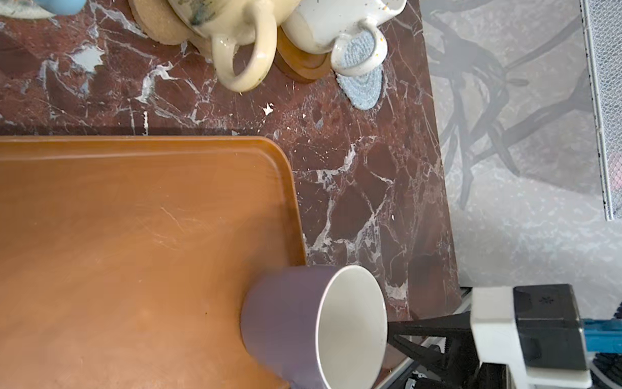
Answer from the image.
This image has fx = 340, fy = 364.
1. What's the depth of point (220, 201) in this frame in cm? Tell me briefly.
The distance from the camera to point (220, 201) is 27.1 cm.
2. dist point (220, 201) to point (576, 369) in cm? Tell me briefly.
From point (220, 201) to point (576, 369) it is 23.4 cm.
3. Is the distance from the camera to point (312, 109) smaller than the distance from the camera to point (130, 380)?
No.
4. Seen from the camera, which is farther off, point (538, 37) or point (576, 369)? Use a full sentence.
Comparing how far point (538, 37) and point (576, 369) are from the camera, the farther is point (538, 37).
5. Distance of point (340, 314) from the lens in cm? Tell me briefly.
The picture puts point (340, 314) at a depth of 29.0 cm.
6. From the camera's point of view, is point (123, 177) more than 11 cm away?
Yes.
